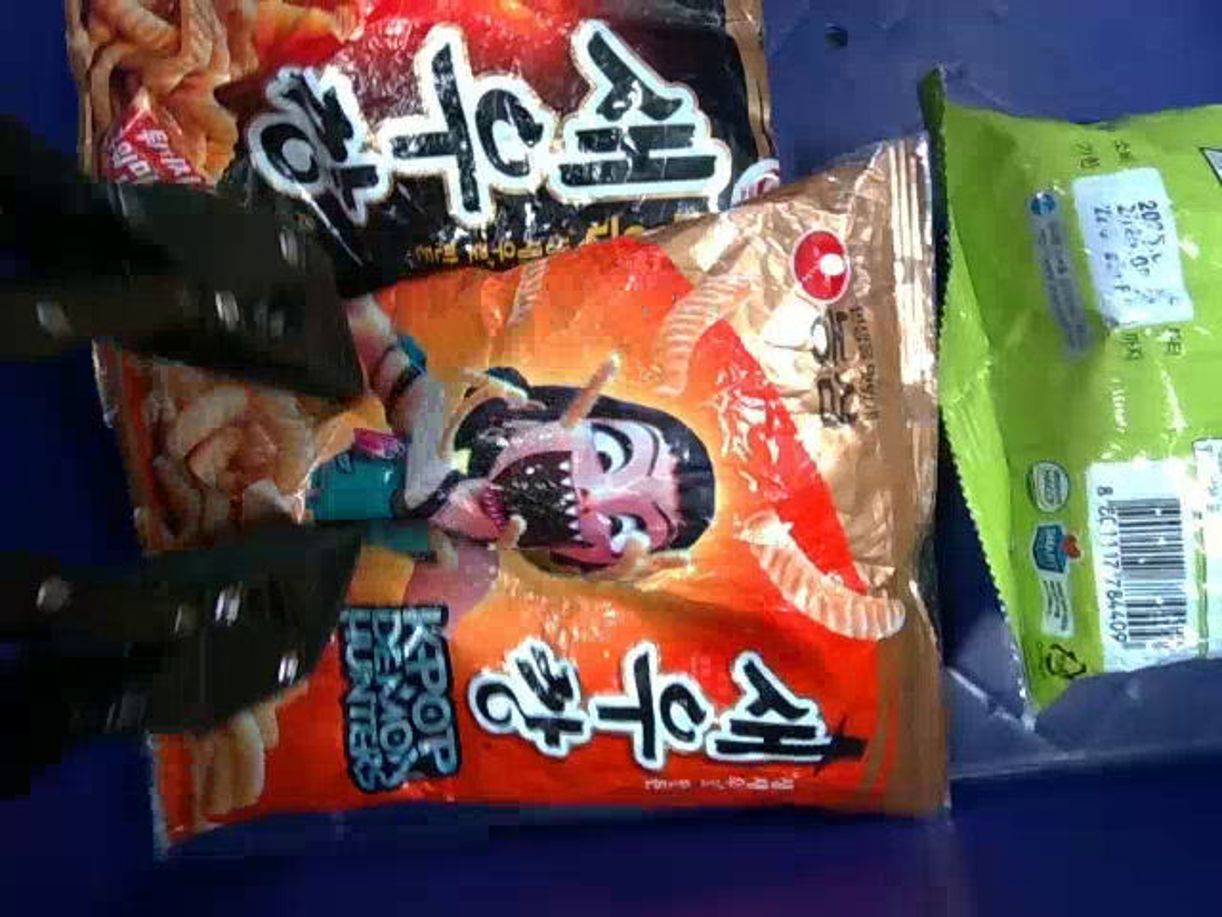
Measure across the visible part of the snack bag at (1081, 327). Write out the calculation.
True span ≈ 13.6 cm
Edges: (1081, 127), (1081, 677)
Span in pixels = 677 - 127 = 550 px
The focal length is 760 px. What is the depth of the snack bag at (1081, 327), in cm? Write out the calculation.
Distance = focal length * true span / span in pixels = 760 * 13.6 / 550 = 18.8 cm
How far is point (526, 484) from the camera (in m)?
0.171
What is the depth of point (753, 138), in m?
0.201
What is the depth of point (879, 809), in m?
0.203
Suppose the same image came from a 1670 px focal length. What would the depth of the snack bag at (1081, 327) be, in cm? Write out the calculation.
Distance = focal length * true span / span in pixels = 1670 * 13.6 / 550 = 41.3 cm
